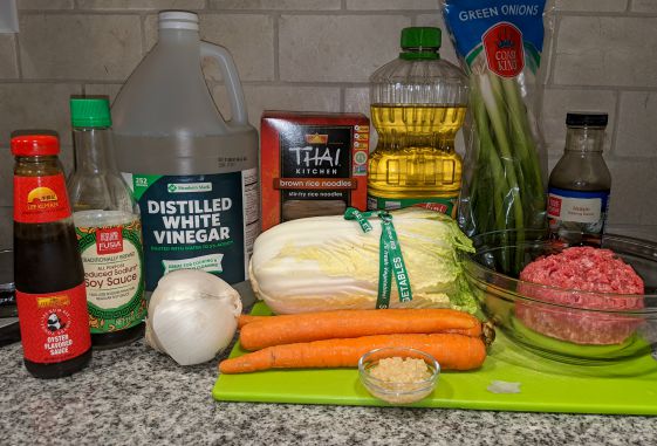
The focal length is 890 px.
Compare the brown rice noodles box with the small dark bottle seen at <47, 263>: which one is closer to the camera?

The small dark bottle

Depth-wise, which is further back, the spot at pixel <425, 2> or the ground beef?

The spot at pixel <425, 2>

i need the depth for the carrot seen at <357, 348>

810 mm

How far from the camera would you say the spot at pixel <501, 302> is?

844 mm

